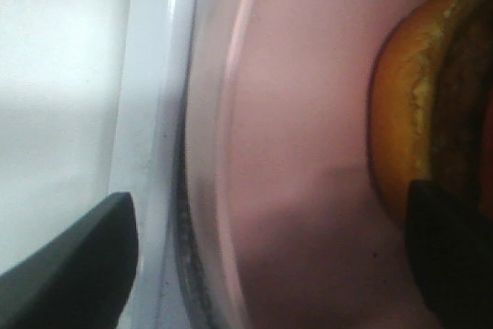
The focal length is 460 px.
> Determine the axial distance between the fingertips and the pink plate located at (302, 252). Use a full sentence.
For the fingertips to be even with the pink plate located at (302, 252), the arm must advance 2.7 centimeters.
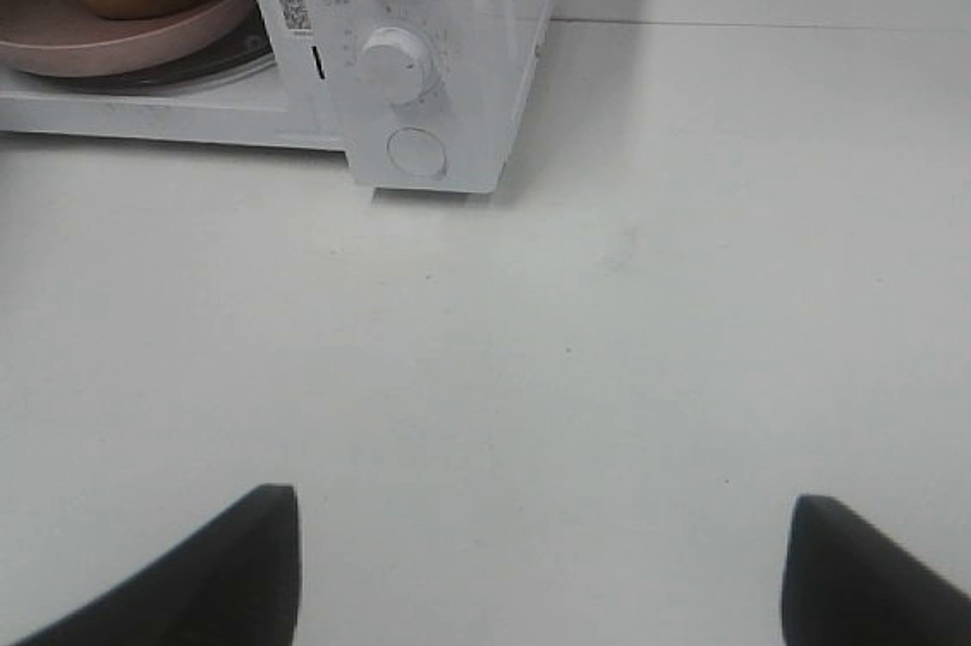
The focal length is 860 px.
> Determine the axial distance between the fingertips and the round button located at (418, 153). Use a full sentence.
For the fingertips to be even with the round button located at (418, 153), the arm must advance 41.7 centimeters.
